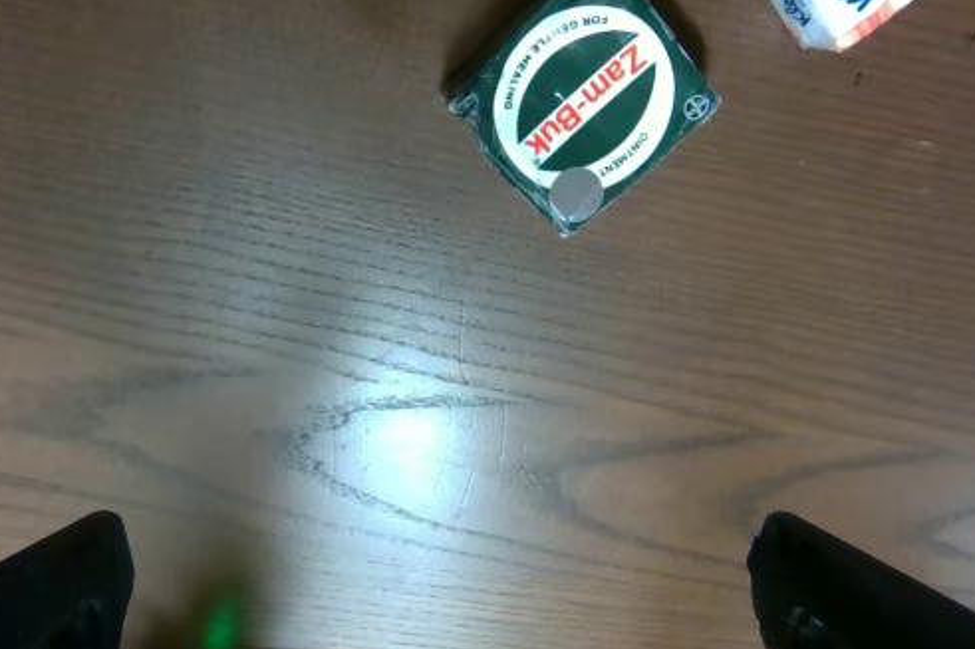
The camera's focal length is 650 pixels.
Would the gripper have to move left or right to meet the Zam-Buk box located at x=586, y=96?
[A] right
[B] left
A

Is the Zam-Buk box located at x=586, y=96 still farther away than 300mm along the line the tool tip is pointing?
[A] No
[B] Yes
A

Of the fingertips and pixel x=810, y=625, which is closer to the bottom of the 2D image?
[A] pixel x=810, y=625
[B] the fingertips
A

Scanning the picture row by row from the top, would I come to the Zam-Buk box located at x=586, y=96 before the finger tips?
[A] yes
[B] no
A

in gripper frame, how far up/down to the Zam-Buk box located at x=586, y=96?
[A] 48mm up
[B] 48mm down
A

